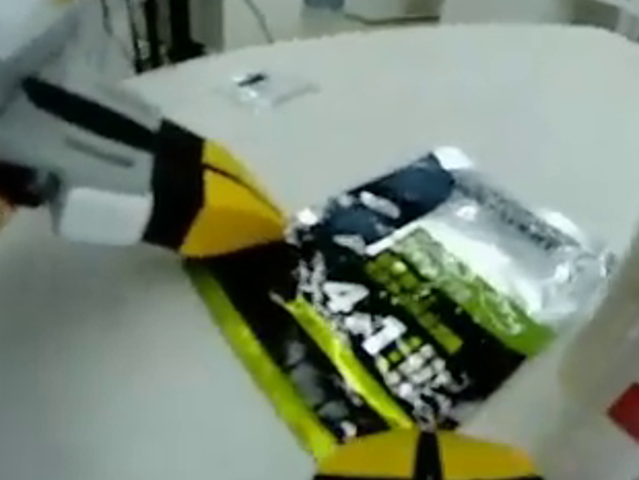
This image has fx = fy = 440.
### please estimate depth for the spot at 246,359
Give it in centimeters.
~14.8 cm

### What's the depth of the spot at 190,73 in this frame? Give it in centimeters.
~36.8 cm

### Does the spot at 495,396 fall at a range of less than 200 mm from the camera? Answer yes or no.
Yes

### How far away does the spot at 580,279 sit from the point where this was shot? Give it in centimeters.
~17.4 cm

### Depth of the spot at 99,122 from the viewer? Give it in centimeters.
~14.1 cm

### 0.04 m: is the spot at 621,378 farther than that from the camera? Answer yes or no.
Yes

